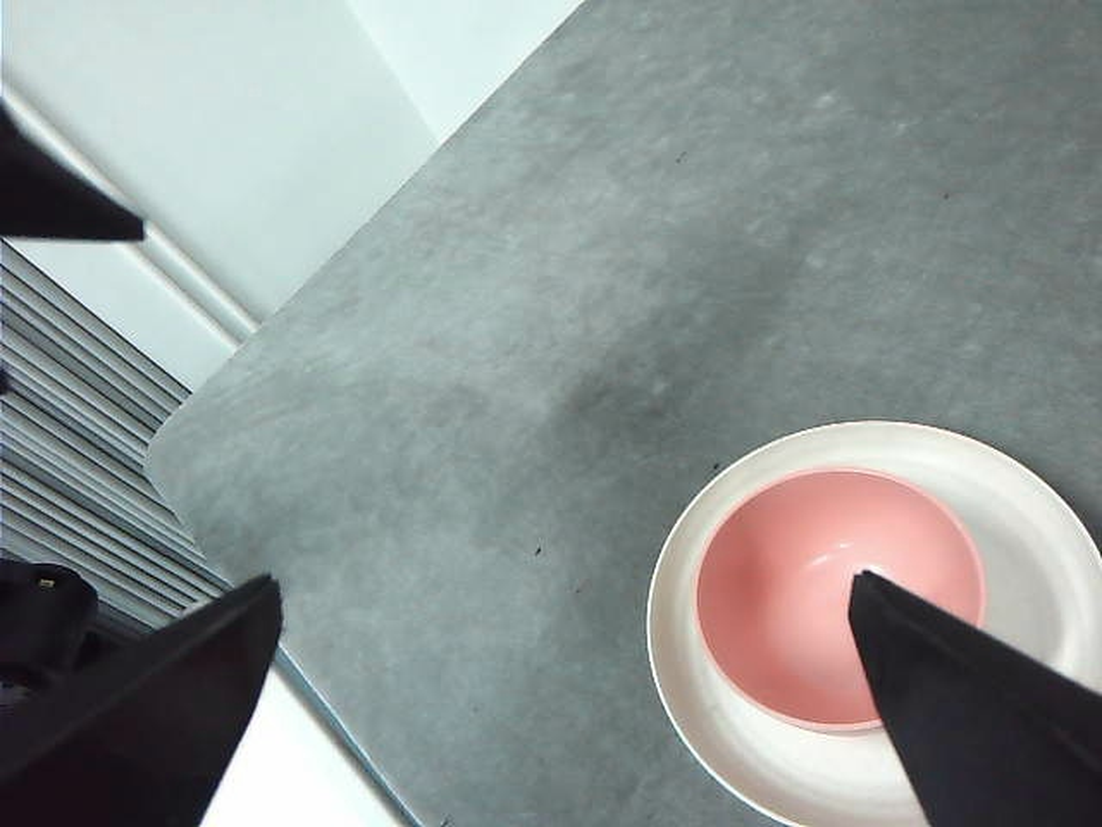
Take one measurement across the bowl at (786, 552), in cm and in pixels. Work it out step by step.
Actual size: about 12.1 cm
Opposite edges: (734, 688), (926, 493)
Apparent size = sqrt((926 - 734)^2 + (688 - 493)^2) = 274 px
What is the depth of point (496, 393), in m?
0.592
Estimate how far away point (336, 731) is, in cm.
47.8
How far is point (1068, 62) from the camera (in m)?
0.532
